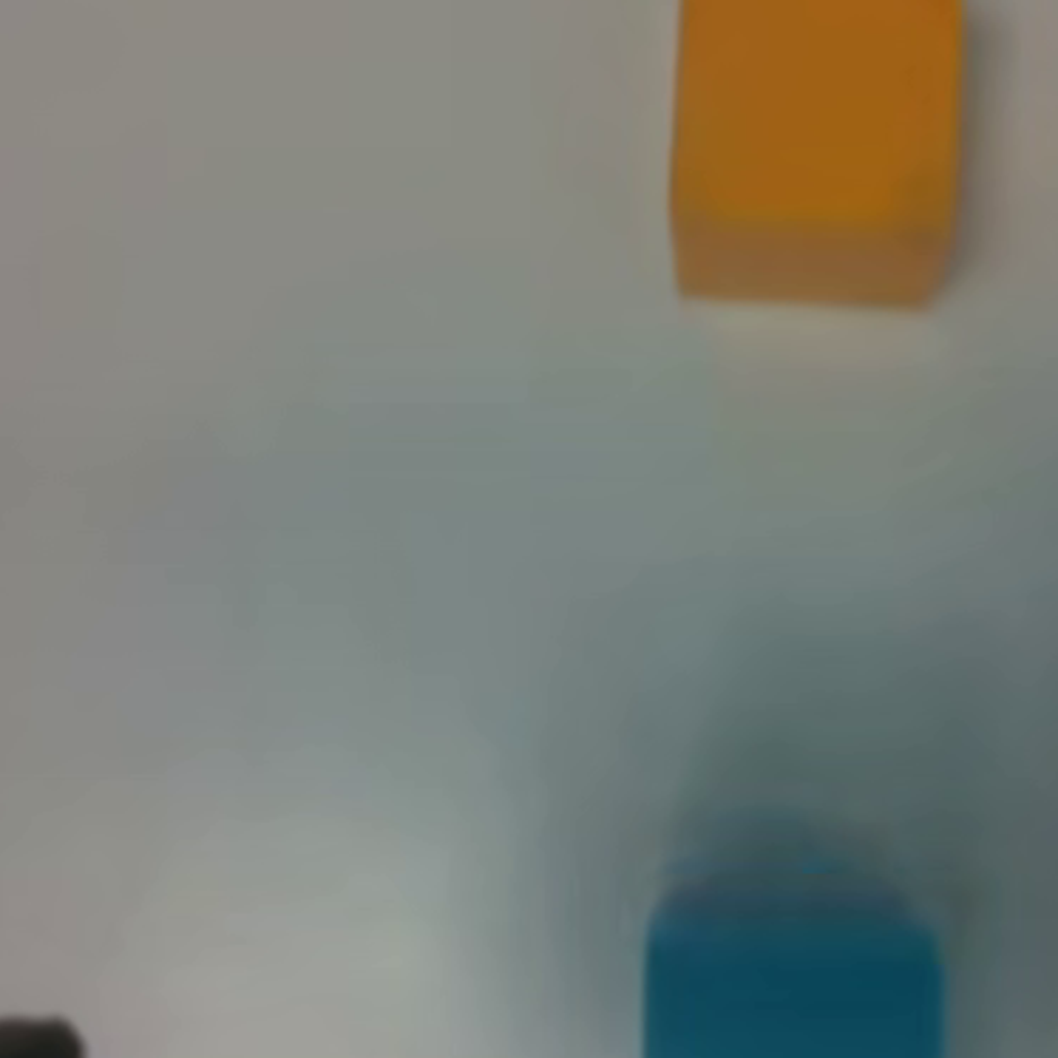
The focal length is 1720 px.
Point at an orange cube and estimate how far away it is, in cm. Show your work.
Position in the image: (818, 123)
Opposite edges: (674, 130), (960, 138)
Size in the image = √((960 - 674)² + (138 - 130)²) = 286 px
Physical size ≈ 4.0 cm
Distance from the camera = focal length · physical size / size in the image = 1720 · 4.0 / 286 = 24.1 cm
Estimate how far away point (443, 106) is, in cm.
28.3
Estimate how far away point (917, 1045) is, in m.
0.23
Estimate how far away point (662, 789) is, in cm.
26.9
